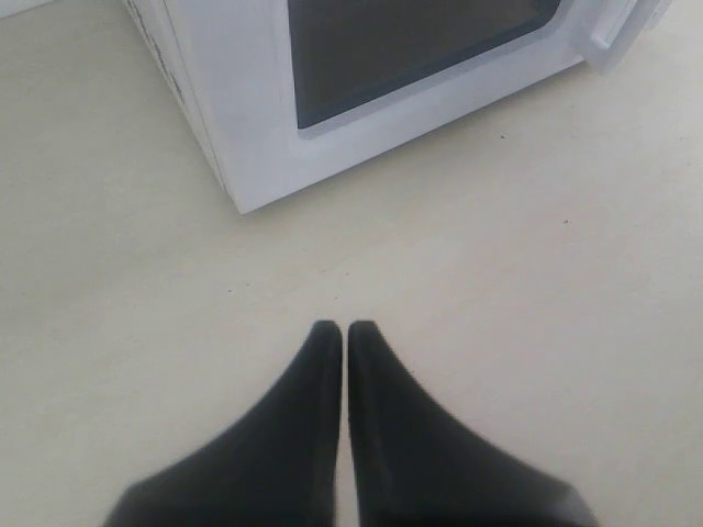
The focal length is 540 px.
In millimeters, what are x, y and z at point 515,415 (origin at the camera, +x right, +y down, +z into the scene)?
(114, 121, 374)

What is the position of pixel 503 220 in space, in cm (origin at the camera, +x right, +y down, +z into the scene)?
(12.7, -1.6, 44.5)

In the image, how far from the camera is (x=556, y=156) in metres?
0.475

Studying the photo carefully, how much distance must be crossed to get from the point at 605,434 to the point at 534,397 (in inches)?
1.97

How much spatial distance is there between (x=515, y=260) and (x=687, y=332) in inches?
5.15

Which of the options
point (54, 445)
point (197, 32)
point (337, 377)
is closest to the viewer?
point (337, 377)

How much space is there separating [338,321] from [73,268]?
0.210 m

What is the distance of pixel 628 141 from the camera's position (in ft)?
1.585

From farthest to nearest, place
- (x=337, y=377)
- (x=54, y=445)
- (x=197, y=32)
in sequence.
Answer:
(x=54, y=445) > (x=197, y=32) > (x=337, y=377)

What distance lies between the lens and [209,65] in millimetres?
284

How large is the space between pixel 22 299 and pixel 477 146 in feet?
1.267

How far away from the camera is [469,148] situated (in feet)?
1.569

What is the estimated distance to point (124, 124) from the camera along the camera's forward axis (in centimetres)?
48.5

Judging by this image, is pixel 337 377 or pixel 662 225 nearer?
pixel 337 377

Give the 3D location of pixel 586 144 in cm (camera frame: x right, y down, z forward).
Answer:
(20.9, -8.4, 48.1)

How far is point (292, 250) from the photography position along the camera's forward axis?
0.430 metres

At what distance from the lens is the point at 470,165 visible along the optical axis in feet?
1.543

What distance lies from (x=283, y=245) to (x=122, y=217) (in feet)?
0.439

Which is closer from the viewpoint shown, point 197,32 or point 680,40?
point 197,32

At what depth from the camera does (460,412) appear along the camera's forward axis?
1.227ft

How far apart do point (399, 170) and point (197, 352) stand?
0.221 meters

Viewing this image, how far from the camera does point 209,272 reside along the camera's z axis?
42.1 cm

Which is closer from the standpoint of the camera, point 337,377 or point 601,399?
point 337,377
